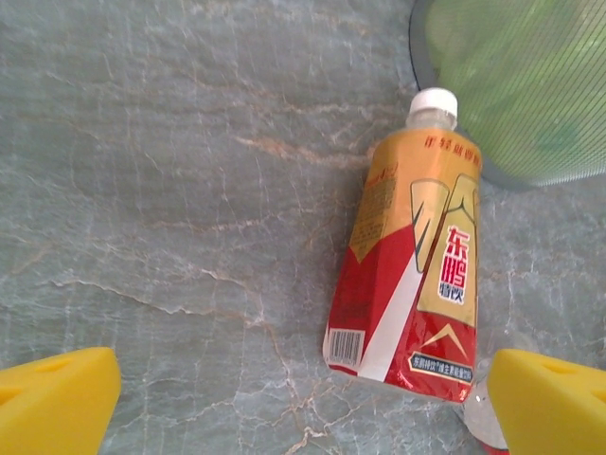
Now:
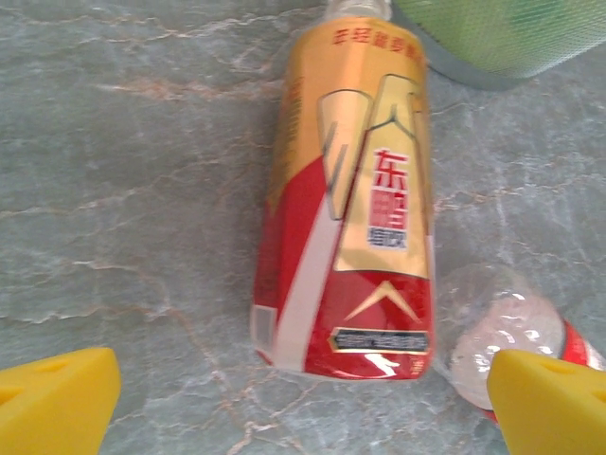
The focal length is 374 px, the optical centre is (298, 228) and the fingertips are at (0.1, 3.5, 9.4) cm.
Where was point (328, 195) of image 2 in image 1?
[416, 253]
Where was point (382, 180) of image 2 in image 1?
[451, 249]
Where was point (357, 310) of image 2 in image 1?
[428, 341]
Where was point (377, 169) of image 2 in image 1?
[449, 241]
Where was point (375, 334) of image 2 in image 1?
[438, 361]
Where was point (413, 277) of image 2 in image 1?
[465, 324]
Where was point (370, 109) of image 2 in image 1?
[448, 197]
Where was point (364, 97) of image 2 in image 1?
[444, 187]
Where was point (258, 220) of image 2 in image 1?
[334, 262]
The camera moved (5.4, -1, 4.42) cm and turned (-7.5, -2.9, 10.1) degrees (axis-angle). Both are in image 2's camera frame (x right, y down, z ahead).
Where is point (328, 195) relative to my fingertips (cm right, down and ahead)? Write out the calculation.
In image 1: (416, 253)
Lens distortion: small
Without the rotation = (416, 253) rotated by (7.5, 2.9, -10.1) degrees = (436, 181)
Disparity in x = 436 - 328 = 108 px
Pixels from centre = 436 - 298 = 138 px
Depth = (focal length * move right - pixels from centre * move ahead) / disparity = (374 * 5.4 - 138 * 4.42) / 108 = (2019.6 - 609.96) / 108 = 1409.64 / 108 = 13.1 cm
Right of the camera = (x - centre x) * depth / focal length = (328 - 298) * 13.1 / 374 = 1.1 cm
Down from the camera = (y - centre y) * depth / focal length = (195 - 228) * 13.1 / 374 = -1.2 cm
Offset = (right, down, depth) - fingertips = (1.1, -1.2, 13.1) - (0.1, 3.5, 9.4) = (1.0, -4.7, 3.7) cm
Would closing now pinch that exact spot? no
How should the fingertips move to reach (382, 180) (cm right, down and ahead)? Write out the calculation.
In image 1: (451, 249)
Lens distortion: small
Without the rotation = (451, 249) rotated by (7.5, 2.9, -10.1) degrees = (472, 170)
Disparity in x = 472 - 382 = 90 px
Pixels from centre = 472 - 298 = 174 px
Depth = (focal length * move right - pixels from centre * move ahead) / disparity = (374 * 5.4 - 174 * 4.42) / 90 = (2019.6 - 769.08) / 90 = 1250.52 / 90 = 13.9 cm
Right of the camera = (x - centre x) * depth / focal length = (382 - 298) * 13.9 / 374 = 3.1 cm
Down from the camera = (y - centre y) * depth / focal length = (180 - 228) * 13.9 / 374 = -1.8 cm
Offset = (right, down, depth) - fingertips = (3.1, -1.8, 13.9) - (0.1, 3.5, 9.4) = (3.0, -5.3, 4.5) cm
Would closing now pinch that exact spot? no
